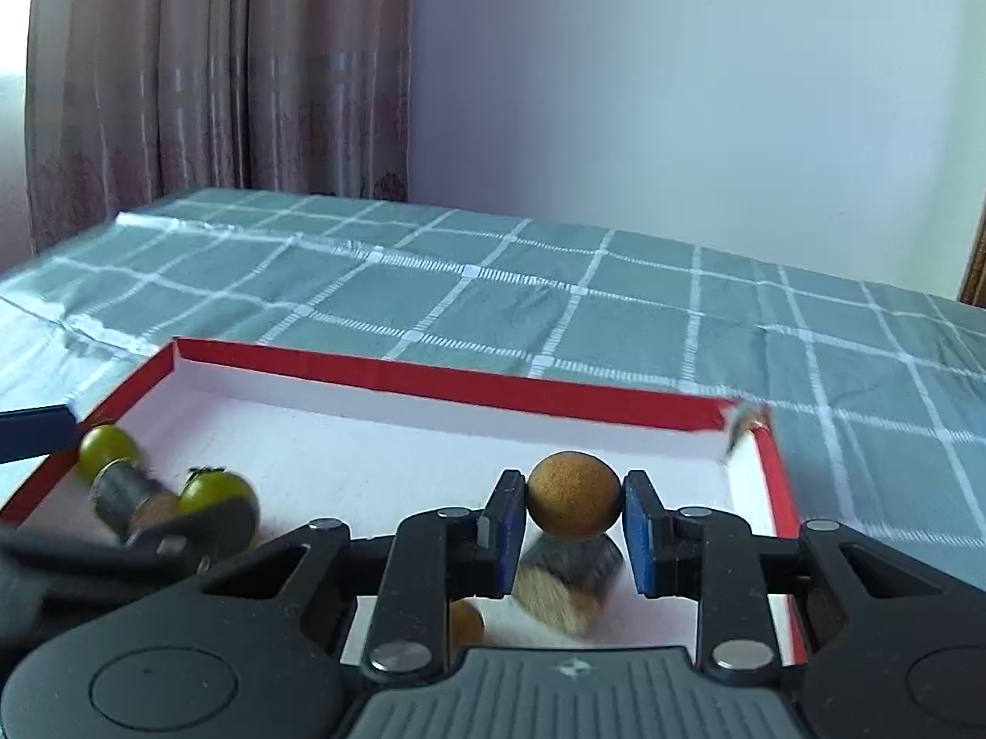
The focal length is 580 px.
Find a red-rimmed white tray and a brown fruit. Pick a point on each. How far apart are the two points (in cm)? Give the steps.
Red-rimmed white tray: pixel (369, 443), depth ≈ 27.3 cm
Brown fruit: pixel (572, 489), depth ≈ 13.4 cm
Difference across the image ≈ 10.2 cm
Depth difference = 27.3 - 13.4 = 13.9 cm
Distance = sqrt(difference across the image^2 + depth difference^2) = sqrt(10.2^2 + 13.9^2) = 17.2 cm
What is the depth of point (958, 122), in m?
0.77
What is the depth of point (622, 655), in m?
0.06
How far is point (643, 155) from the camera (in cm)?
107.3
